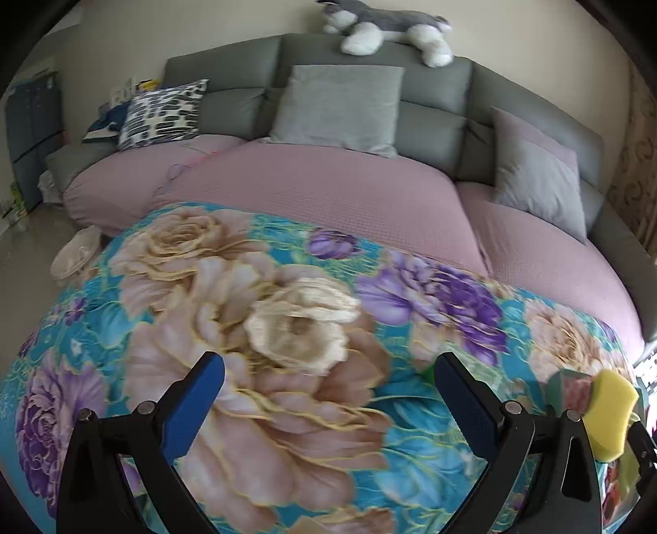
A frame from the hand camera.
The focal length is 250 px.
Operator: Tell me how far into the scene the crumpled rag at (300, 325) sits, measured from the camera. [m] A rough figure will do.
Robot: About 0.22 metres.
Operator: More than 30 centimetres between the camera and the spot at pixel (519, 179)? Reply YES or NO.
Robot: YES.
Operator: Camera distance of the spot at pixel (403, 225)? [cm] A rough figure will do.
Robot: About 41 centimetres.
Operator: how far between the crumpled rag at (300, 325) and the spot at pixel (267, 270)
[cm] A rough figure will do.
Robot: About 10 centimetres.
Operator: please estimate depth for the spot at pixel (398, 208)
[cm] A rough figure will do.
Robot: About 44 centimetres.
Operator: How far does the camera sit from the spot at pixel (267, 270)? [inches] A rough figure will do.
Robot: About 12 inches.
